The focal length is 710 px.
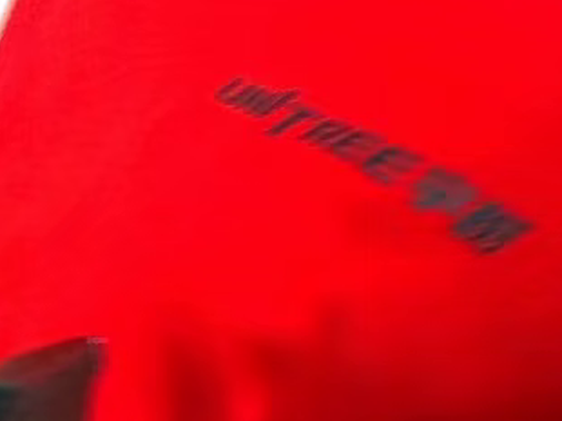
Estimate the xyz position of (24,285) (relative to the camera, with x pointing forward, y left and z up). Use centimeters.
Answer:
(18.6, 6.8, -2.0)

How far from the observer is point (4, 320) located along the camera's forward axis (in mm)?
187

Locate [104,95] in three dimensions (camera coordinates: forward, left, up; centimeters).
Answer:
(19.1, 4.7, 3.0)

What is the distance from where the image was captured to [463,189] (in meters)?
0.10

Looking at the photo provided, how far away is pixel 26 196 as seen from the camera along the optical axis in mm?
202

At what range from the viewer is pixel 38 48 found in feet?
0.72

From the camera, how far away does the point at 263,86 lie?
0.473ft

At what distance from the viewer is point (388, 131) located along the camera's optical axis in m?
0.11

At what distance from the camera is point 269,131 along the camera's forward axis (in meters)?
0.14

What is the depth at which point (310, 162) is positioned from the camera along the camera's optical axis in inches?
4.88

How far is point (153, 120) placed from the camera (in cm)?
17.1
